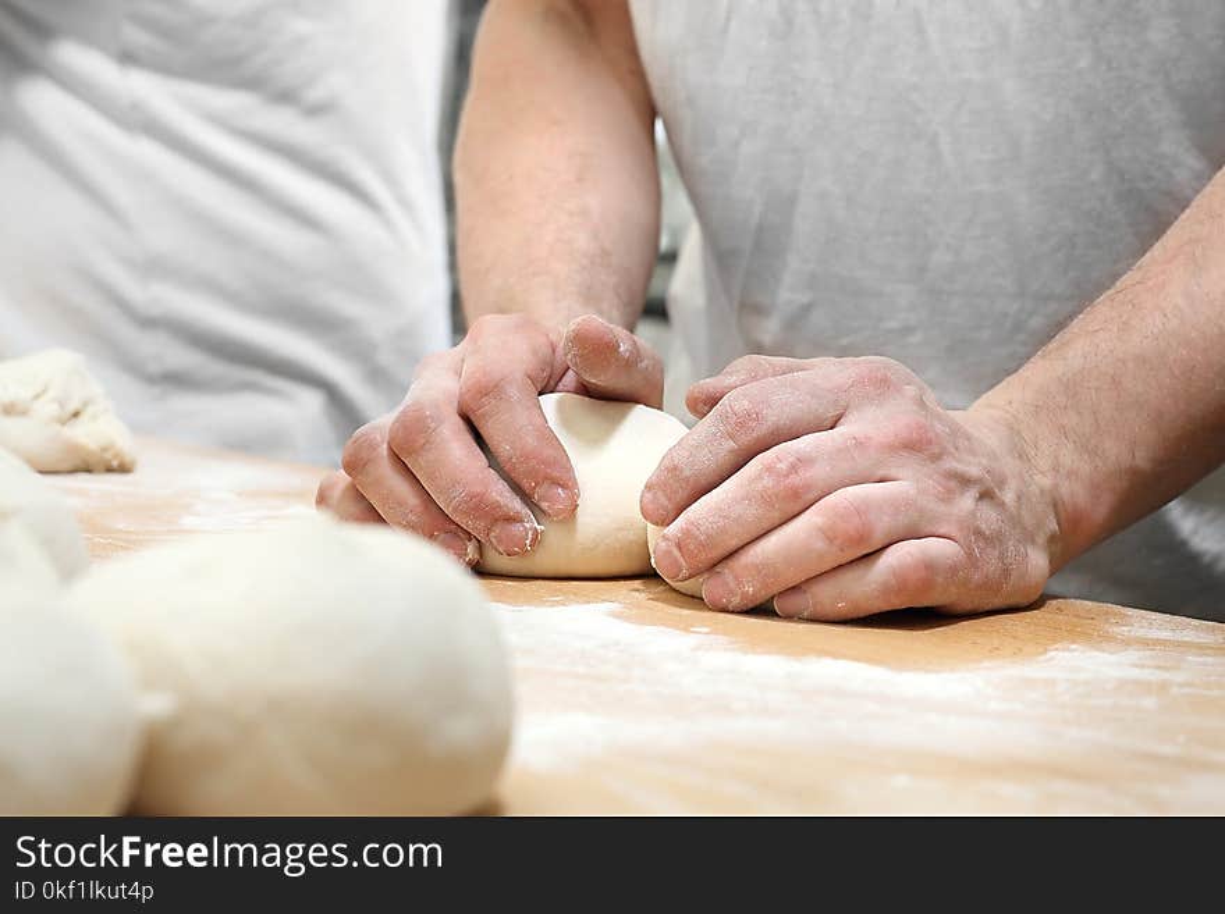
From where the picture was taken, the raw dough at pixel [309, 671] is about 60.4 cm away.
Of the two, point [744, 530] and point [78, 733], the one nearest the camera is point [78, 733].
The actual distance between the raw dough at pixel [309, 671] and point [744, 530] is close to 28.6 cm.
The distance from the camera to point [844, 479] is 85.3 cm.
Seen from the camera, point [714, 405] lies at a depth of 88.8 cm.
